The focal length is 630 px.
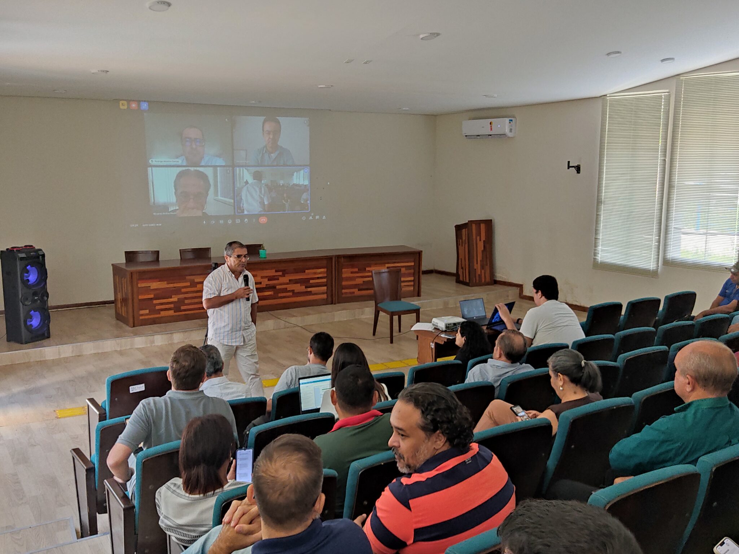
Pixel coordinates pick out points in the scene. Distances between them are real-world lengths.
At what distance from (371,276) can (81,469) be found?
6.96 m

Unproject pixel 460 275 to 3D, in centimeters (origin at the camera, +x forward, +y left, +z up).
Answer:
(1141, -166, 3)

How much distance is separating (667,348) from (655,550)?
7.42 feet

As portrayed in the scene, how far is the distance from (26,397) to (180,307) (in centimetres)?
273

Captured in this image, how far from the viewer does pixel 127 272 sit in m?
8.08

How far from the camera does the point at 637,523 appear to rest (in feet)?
6.19

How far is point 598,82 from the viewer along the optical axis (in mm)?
7941

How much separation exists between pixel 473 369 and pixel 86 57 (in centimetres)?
452

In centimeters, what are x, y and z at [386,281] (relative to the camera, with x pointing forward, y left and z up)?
(848, -23, -6)

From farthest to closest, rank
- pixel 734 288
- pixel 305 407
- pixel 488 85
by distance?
pixel 488 85 > pixel 734 288 > pixel 305 407

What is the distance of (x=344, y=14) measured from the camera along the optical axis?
14.5 feet

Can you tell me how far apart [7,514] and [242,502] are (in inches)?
113

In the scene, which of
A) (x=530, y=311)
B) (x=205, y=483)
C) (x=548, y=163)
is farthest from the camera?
(x=548, y=163)

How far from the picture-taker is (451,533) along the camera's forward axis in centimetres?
182

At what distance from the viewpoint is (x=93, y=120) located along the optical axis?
9.20 metres

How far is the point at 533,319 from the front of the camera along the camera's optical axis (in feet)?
16.3

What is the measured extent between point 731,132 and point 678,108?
0.82 m

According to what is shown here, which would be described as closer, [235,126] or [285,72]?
[285,72]

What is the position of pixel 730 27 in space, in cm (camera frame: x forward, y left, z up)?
(548, -315, 217)

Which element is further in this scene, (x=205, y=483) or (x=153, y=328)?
(x=153, y=328)

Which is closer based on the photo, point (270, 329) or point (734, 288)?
point (734, 288)

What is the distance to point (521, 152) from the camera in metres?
10.6

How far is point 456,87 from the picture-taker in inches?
325
